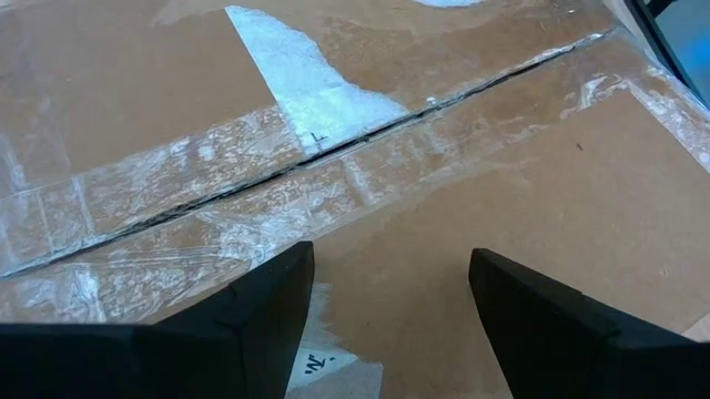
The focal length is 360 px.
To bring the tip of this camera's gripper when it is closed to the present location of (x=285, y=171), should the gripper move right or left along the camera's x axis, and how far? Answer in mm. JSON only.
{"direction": "left", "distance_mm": 37}

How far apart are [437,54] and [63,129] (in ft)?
0.49

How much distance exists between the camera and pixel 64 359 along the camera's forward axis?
35mm

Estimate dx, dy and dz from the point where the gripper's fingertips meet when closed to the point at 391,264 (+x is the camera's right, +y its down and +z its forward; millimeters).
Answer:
(1, 1, 9)

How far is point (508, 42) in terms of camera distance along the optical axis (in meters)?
0.16

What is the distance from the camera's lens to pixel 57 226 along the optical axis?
0.12 meters

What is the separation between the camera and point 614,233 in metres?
0.13

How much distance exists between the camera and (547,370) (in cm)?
7.0

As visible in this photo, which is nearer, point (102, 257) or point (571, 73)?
point (102, 257)

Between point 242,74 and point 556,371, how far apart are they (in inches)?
5.54

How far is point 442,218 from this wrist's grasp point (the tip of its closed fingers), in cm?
2.9

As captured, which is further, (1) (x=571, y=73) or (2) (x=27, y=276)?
(1) (x=571, y=73)

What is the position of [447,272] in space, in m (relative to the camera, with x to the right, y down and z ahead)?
(0.029, 0.023, 0.118)

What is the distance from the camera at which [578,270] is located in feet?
0.41

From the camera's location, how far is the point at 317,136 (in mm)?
136

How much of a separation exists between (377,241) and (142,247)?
0.08 m

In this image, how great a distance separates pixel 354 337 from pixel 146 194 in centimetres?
9.0

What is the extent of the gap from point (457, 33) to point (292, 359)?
15.0 centimetres

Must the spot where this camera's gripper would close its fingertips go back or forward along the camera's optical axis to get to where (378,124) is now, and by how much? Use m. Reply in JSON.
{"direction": "forward", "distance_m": 0.031}

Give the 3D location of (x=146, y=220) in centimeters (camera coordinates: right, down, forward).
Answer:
(-7.5, 0.6, 12.6)

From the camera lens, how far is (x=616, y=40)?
168 millimetres

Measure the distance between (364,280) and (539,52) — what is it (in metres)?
0.13

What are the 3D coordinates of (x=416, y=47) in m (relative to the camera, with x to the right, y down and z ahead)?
(0.026, -0.068, 0.157)

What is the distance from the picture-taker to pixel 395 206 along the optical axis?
12.9 centimetres
